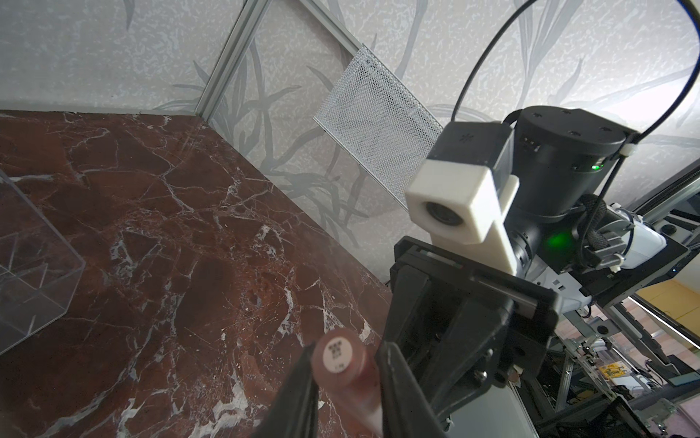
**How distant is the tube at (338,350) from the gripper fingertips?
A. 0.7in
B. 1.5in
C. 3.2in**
A

